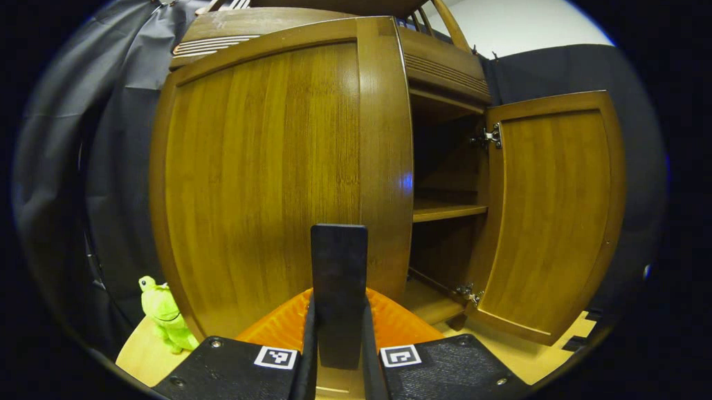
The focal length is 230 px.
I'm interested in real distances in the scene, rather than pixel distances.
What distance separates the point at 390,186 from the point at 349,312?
95 millimetres

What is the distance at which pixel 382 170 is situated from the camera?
14.9cm

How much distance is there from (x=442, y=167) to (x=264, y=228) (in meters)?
0.477

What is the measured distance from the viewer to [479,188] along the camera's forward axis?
405mm

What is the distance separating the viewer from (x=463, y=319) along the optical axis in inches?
17.76

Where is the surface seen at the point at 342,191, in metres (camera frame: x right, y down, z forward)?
(-0.010, -0.007, 0.160)

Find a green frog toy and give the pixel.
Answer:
[162,312]

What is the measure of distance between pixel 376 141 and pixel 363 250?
8.4 cm

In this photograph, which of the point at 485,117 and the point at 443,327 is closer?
the point at 485,117

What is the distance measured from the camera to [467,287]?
17.58 inches

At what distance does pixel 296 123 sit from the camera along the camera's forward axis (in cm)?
15.2

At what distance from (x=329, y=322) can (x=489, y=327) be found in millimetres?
482

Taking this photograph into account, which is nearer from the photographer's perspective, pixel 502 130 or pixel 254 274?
pixel 254 274

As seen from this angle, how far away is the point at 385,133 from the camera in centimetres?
14.5

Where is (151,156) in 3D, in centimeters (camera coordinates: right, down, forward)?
(-23.5, -5.5, 17.0)

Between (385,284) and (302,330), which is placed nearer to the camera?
(302,330)

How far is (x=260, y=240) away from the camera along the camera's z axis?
0.527 feet

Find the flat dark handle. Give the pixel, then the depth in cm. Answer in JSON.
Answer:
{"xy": [339, 260], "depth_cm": 11.1}

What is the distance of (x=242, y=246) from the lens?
0.524 ft
